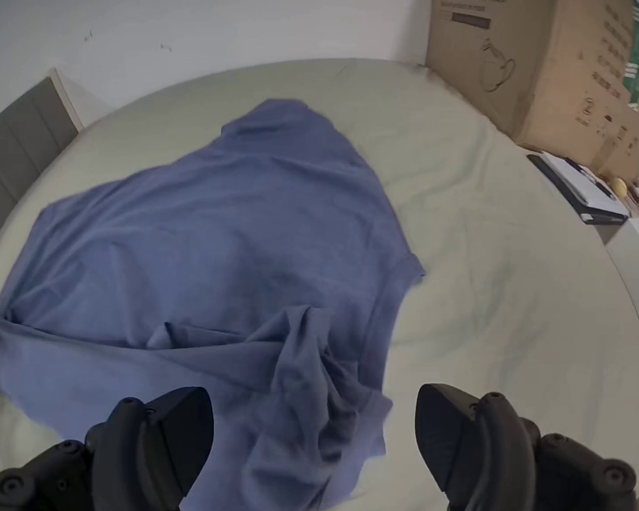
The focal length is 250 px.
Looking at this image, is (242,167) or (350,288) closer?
(350,288)

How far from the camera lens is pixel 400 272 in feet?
0.637

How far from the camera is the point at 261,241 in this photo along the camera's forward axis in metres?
0.219

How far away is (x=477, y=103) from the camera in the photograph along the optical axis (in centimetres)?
46.0

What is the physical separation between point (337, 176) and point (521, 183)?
0.869 ft

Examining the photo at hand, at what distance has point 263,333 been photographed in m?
0.175

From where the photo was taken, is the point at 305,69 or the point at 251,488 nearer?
the point at 251,488

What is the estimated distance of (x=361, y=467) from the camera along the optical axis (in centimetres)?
11.6

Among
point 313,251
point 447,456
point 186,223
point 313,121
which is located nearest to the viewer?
point 447,456

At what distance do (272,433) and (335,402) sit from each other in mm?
44

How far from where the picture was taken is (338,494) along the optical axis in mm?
105

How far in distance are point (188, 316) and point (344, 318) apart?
12.1cm

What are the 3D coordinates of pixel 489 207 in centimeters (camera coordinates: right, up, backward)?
(19.0, 5.7, -24.2)

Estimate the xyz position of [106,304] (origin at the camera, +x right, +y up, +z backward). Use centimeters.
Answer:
(-20.9, -4.3, -18.8)

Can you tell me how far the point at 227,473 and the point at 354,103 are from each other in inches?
20.51

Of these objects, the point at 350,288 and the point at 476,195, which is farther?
the point at 476,195

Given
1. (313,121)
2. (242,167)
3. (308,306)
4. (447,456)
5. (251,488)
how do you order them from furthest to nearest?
(313,121)
(242,167)
(308,306)
(251,488)
(447,456)

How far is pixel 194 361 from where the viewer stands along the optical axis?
179 mm

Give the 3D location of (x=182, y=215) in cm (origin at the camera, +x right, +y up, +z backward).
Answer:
(-14.9, 4.6, -24.9)

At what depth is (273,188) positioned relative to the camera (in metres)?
0.259

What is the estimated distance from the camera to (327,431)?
126mm

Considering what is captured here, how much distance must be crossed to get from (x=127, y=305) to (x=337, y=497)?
230 millimetres
